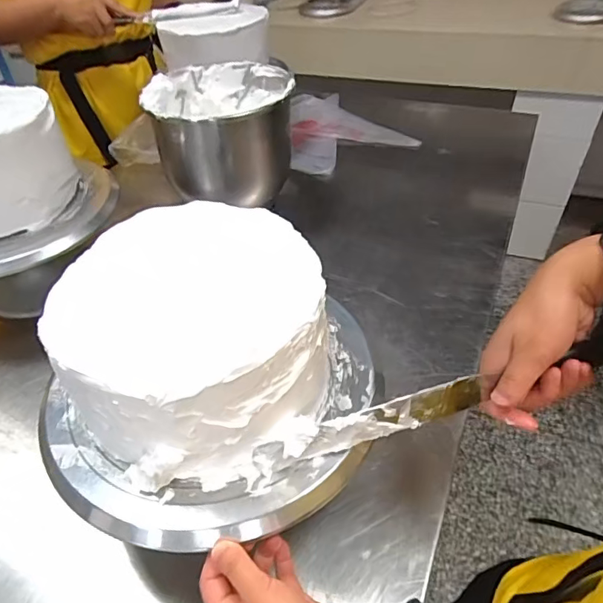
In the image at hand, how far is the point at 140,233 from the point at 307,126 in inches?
30.16

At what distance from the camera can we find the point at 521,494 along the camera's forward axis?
1.225 m

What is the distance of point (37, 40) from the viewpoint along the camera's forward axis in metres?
0.953

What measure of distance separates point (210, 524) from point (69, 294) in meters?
0.197

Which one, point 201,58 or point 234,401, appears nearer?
point 234,401

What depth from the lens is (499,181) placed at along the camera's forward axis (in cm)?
189.4

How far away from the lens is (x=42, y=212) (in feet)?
1.963

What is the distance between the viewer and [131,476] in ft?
1.138

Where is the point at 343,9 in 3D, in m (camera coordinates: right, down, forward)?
(0.142, -1.006, 1.756)

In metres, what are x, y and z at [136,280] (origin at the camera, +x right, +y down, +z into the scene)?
(-0.129, -0.016, 0.375)

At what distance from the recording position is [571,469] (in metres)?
1.286

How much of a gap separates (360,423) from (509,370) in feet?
0.376

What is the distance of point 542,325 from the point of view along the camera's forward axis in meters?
0.344

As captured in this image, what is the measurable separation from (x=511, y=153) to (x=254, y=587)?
1843 mm

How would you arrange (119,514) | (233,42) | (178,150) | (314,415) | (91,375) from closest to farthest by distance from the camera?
(91,375) < (119,514) < (314,415) < (178,150) < (233,42)

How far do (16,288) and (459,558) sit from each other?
1128 millimetres

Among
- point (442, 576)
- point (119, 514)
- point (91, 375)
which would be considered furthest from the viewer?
point (442, 576)

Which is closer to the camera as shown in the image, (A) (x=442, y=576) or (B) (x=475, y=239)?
(B) (x=475, y=239)

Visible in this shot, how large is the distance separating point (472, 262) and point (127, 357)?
1.901 ft

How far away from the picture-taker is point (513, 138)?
176.3 cm

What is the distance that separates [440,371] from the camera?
23.50 inches

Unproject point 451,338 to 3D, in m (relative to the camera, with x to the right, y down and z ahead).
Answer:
(0.193, 0.050, 0.628)

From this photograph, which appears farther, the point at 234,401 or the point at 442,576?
the point at 442,576
